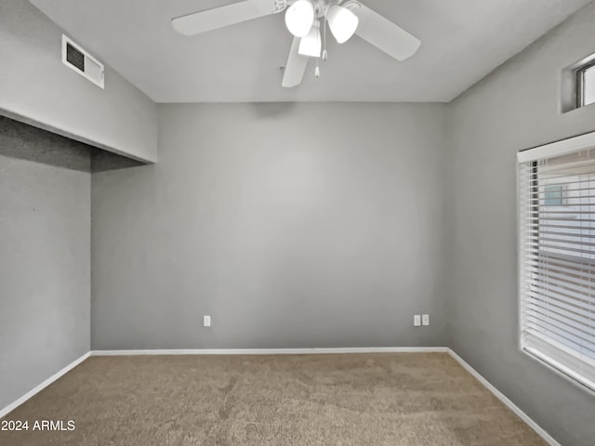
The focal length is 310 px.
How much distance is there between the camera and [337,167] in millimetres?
3213

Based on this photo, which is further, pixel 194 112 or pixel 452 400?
pixel 194 112

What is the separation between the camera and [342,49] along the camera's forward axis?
2.16 meters

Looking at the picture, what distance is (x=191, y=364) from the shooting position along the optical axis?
2.95 metres

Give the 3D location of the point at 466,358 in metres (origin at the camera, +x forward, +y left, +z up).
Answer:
(2.89, -1.60, -1.28)

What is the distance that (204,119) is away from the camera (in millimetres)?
3203

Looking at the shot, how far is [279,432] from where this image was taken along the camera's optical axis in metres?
2.04

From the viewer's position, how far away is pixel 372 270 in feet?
10.5

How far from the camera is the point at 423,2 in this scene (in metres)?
1.66

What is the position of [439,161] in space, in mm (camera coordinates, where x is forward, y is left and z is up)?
(3229, -1499, 654)

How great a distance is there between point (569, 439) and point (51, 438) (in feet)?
10.6

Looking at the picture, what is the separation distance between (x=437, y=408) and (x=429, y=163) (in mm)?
2247

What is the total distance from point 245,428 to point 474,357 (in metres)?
2.07

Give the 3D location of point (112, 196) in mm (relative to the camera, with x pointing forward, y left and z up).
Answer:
(3213, 1951, 279)

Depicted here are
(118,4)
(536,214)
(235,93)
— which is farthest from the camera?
(235,93)

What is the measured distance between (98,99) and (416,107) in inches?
115

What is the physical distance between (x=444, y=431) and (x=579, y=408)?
77 centimetres

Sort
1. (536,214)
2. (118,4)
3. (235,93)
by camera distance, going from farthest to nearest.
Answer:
(235,93) > (536,214) > (118,4)

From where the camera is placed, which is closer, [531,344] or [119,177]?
[531,344]

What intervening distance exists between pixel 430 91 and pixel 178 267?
307 cm

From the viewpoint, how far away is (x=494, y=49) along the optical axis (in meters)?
2.15

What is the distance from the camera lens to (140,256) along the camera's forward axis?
3.21 m
